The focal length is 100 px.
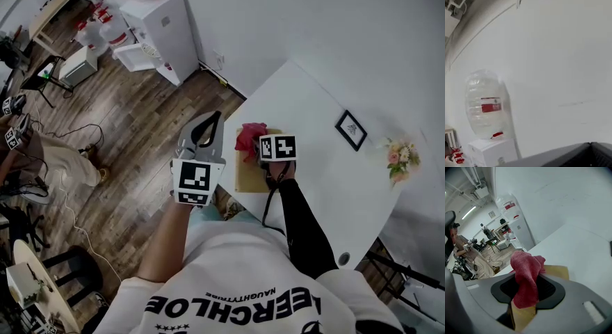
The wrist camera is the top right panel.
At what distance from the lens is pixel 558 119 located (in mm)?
595

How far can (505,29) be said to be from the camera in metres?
1.101

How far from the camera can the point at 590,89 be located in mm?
482

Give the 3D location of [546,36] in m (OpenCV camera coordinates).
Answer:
(0.104, -0.326, 0.725)

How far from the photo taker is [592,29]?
505 millimetres

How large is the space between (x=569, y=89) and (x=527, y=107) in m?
0.345

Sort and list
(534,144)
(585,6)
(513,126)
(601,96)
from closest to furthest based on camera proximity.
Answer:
(601,96), (585,6), (534,144), (513,126)

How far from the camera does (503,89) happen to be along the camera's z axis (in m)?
0.973

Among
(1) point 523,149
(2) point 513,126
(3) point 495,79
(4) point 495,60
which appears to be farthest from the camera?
(4) point 495,60

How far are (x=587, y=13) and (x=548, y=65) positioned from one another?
0.421 metres

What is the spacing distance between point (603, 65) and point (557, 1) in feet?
2.131

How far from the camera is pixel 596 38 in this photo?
1.589 feet

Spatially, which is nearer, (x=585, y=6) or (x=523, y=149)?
(x=585, y=6)

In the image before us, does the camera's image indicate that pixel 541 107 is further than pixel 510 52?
No

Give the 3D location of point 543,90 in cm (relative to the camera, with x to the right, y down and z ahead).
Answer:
(9.0, 4.4, 68.9)

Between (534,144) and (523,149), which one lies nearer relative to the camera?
(534,144)

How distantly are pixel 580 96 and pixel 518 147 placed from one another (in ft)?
2.119

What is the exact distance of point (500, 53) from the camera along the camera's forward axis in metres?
1.074

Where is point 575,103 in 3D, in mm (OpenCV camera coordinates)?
(245, 112, 532)

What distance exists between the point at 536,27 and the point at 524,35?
0.120 metres

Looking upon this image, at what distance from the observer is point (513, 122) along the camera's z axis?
0.859 m

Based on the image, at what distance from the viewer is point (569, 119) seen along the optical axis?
54.6cm

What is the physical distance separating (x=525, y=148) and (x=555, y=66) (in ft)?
2.086
